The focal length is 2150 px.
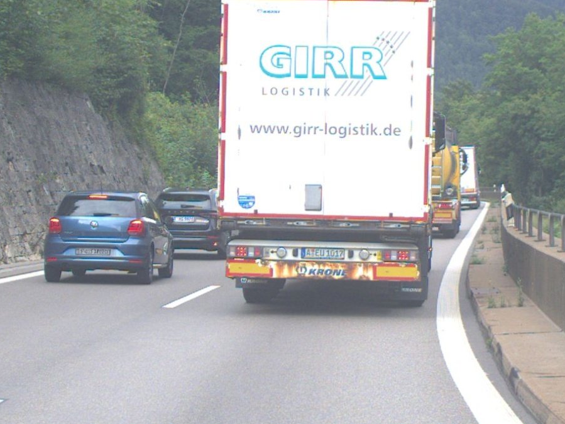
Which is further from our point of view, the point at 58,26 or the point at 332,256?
the point at 58,26

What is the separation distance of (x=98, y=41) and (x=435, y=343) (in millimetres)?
29963

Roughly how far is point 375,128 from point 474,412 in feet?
32.2

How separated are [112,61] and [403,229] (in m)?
27.8

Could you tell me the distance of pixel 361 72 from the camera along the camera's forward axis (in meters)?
24.9

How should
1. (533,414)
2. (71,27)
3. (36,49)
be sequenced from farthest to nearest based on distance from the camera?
(71,27) > (36,49) > (533,414)

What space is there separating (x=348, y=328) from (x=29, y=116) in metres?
21.9

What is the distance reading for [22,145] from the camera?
43.6 metres

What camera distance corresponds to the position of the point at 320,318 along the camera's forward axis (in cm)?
2580

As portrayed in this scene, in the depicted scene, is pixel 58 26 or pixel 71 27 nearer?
pixel 58 26

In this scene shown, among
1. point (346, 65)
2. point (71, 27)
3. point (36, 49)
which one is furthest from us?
point (71, 27)

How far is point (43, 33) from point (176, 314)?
20.8m

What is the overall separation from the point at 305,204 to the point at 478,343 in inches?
131

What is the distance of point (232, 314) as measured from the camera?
87.3 feet

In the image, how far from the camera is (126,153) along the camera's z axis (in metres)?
55.1

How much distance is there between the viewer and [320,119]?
25.0 metres

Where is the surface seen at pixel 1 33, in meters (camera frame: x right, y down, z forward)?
(-5.73, -3.63, 43.85)

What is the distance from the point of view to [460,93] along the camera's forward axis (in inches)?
979

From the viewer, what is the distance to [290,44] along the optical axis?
2495 centimetres

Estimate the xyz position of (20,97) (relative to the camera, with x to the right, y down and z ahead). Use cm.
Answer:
(-552, -240, 4528)

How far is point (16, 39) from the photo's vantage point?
4513 centimetres

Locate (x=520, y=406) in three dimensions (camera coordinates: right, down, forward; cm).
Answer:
(175, 142, 1595)

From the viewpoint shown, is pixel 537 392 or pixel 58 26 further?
pixel 58 26
